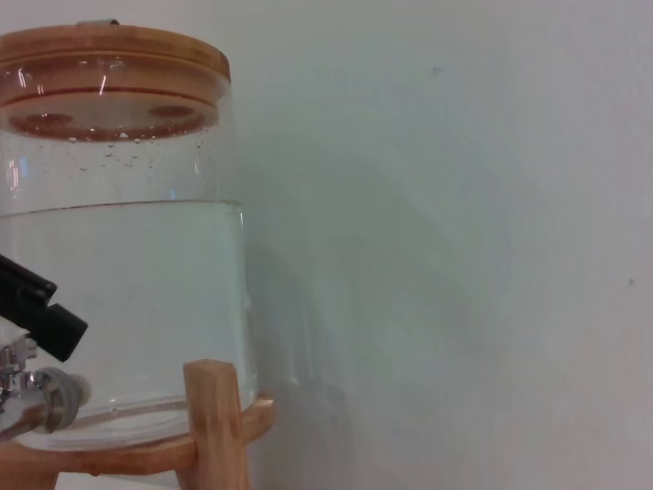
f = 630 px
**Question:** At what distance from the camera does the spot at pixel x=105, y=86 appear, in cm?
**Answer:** 34.0 cm

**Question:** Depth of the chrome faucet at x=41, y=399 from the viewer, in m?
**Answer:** 0.322 m

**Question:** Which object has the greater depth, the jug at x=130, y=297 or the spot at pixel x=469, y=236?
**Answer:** the spot at pixel x=469, y=236

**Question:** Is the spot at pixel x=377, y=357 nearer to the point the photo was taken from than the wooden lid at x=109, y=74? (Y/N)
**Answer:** N

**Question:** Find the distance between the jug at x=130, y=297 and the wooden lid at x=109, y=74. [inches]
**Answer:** 4.7 in

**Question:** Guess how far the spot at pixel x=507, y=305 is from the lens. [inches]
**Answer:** 16.3 in

